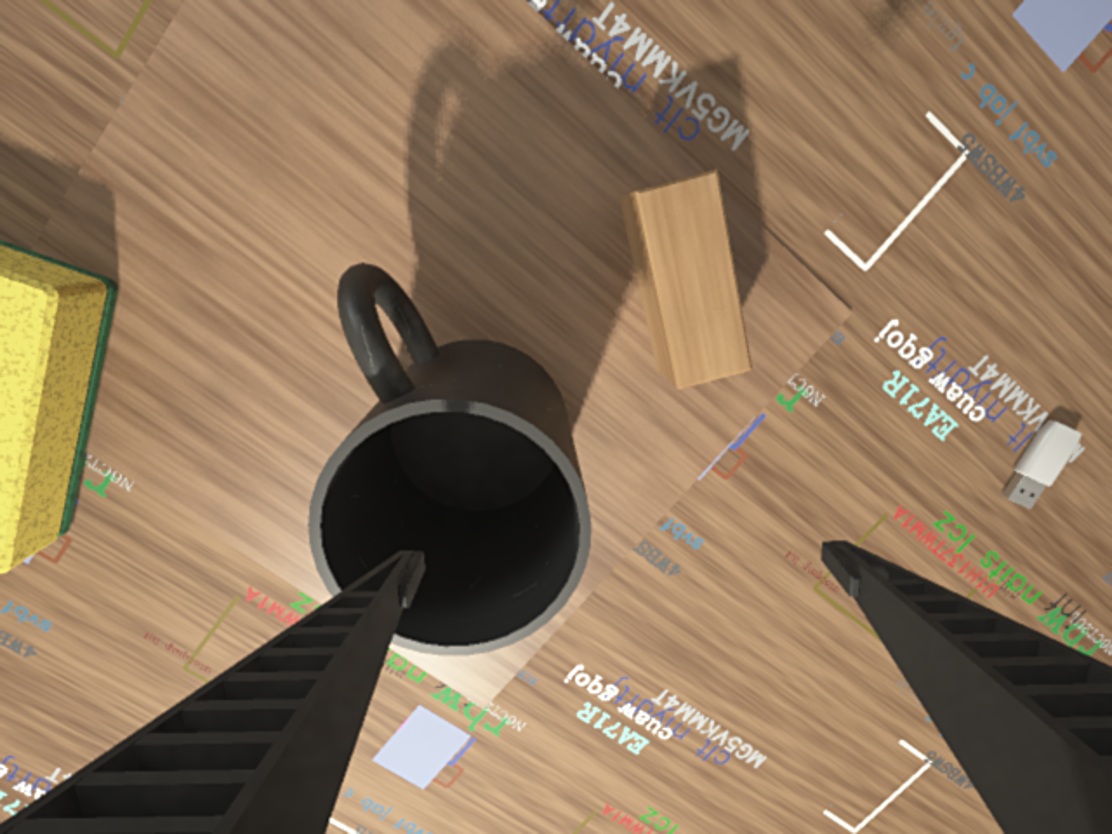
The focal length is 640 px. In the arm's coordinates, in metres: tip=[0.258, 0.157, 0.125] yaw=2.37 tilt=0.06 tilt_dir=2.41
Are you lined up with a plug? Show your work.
Plug: at (1041, 463)
Going straight down, the gripper lands at: (577, 409)
Gap right in the image: about 0.192 m
Gap up in the image: about -0.031 m
Image right, in the arm's axes = (cos(yaw), sin(yaw)) = (cos(2.37), sin(2.37)) = (-0.717, 0.697)
Image up, in the arm's axes = (-sin(yaw), cos(yaw)) = (-0.697, -0.717)
Move = gap right * image right + gap up * image up = 0.192 * (-0.717, 0.697) + (-0.031) * (-0.697, -0.717) = (-0.116, 0.156) m
New position = tip + move = (0.258, 0.157) + (-0.116, 0.156) = (0.142, 0.313) m
Length of the move = sqrt((-0.116)^2 + 0.156^2) = 0.194 m
Lined up (within 0.02 m)? 0.194 >= 0.02, so no
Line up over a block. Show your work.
Block: at (687, 278)
Going straight down, the gripper lands at: (577, 409)
Gap right in the image: about 0.034 m
Gap up in the image: about 0.053 m
Image right, in the arm's axes = (cos(yaw), sin(yaw)) = (cos(2.37), sin(2.37)) = (-0.717, 0.697)
Image up, in the arm's axes = (-sin(yaw), cos(yaw)) = (-0.697, -0.717)
Move = gap right * image right + gap up * image up = 0.034 * (-0.717, 0.697) + 0.053 * (-0.697, -0.717) = (-0.061, -0.014) m
New position = tip + move = (0.258, 0.157) + (-0.061, -0.014) = (0.197, 0.143) m
Length of the move = sqrt((-0.061)^2 + (-0.014)^2) = 0.063 m
Lined up before the move (within 0.02 m)? 0.063 >= 0.02, so no
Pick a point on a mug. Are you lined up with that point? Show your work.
Mug: at (452, 480)
Going straight down, the gripper lands at: (577, 409)
Gap right in the image: about -0.052 m
Gap up in the image: about -0.025 m
Image right, in the arm's axes = (cos(yaw), sin(yaw)) = (cos(2.37), sin(2.37)) = (-0.717, 0.697)
Image up, in the arm's axes = (-sin(yaw), cos(yaw)) = (-0.697, -0.717)
Move = gap right * image right + gap up * image up = -0.052 * (-0.717, 0.697) + (-0.025) * (-0.697, -0.717) = (0.055, -0.018) m
New position = tip + move = (0.258, 0.157) + (0.055, -0.018) = (0.313, 0.139) m
Length of the move = sqrt(0.055^2 + (-0.018)^2) = 0.058 m
Lined up (within 0.02 m)? 0.058 >= 0.02, so no
